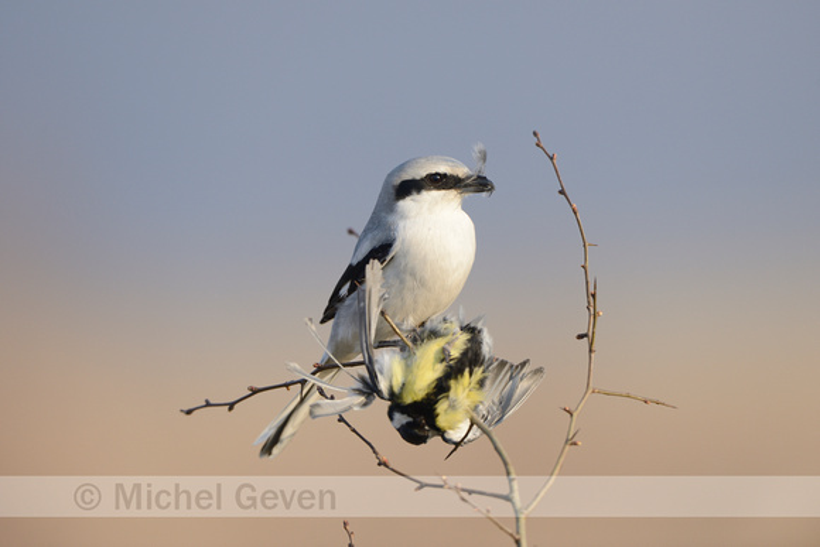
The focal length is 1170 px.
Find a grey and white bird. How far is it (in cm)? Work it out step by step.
Location: (406, 259)
Edge pixels: (270, 457), (479, 146)
Size in pixels = √((479 - 270)² + (457 - 146)²) = 375 px
True size ≈ 22.5 cm
Depth = focal length × true size / size in pixels = 1170 × 22.5 / 375 = 70.2 cm
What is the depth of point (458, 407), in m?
0.490
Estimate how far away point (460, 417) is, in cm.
49.1
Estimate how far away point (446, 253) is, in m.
0.689
